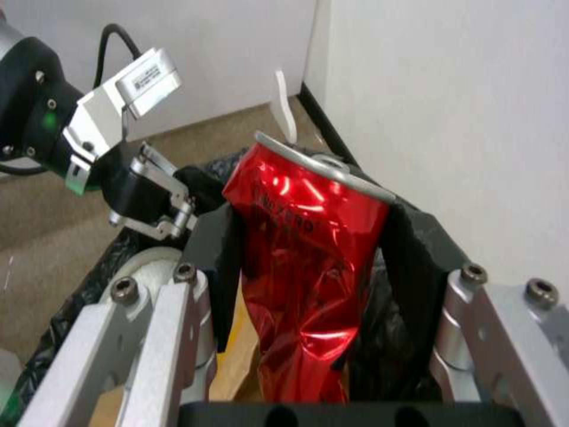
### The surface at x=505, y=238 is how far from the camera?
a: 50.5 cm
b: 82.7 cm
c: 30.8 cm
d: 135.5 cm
a

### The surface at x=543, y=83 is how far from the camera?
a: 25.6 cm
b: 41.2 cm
b

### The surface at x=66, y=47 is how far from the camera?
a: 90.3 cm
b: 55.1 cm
b

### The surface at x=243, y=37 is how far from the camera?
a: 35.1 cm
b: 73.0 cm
b

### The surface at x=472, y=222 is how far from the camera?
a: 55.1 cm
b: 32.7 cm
a

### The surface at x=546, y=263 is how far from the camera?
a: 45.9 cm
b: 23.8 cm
a

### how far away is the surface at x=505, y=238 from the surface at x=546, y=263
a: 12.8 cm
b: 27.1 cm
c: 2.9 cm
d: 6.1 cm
d

